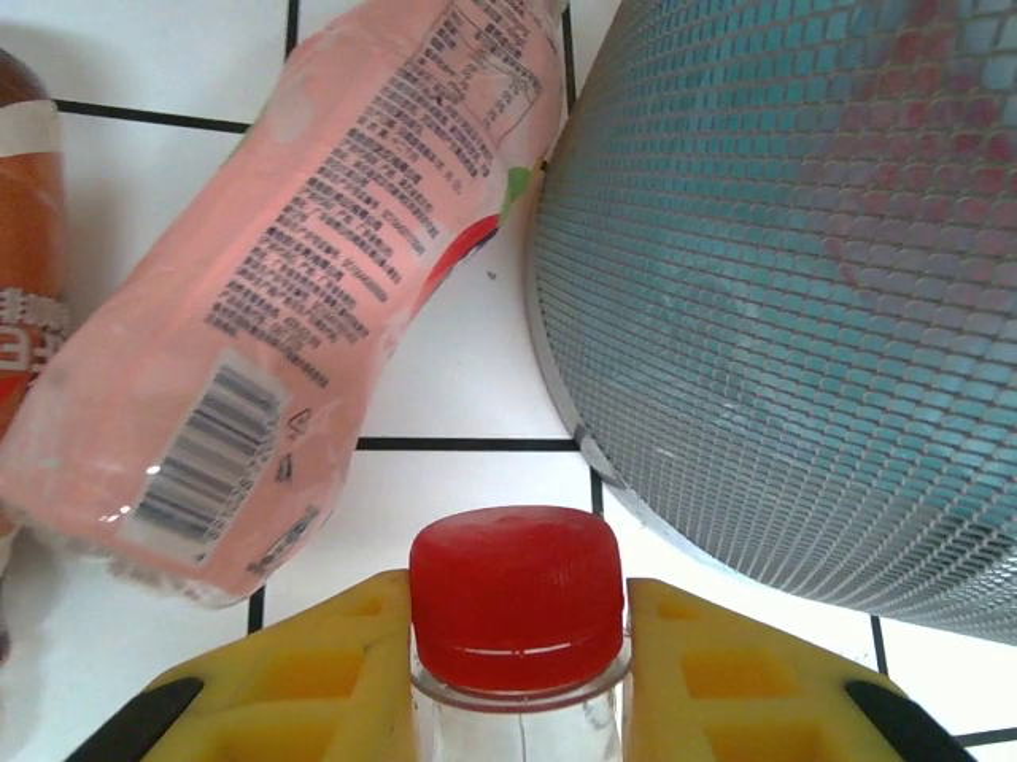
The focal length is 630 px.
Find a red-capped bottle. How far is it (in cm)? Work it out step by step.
Position in the image: (520, 665)
Edge pixels: (415, 634), (625, 634)
Span in the image = 625 − 415 = 210 px
Physical span ≈ 2.4 cm
Depth = focal length × physical span / span in the image = 630 × 2.4 / 210 = 7.2 cm
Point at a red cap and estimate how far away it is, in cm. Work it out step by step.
Position in the image: (517, 596)
Edge pixels: (412, 598), (622, 598)
Span in the image = 622 − 412 = 210 px
Physical span ≈ 2.6 cm
Depth = focal length × physical span / span in the image = 630 × 2.6 / 210 = 7.8 cm
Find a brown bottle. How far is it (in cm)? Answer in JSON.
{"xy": [34, 316], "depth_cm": 13.4}
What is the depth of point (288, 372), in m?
0.12
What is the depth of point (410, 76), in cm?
14.5
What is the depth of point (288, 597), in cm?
16.9
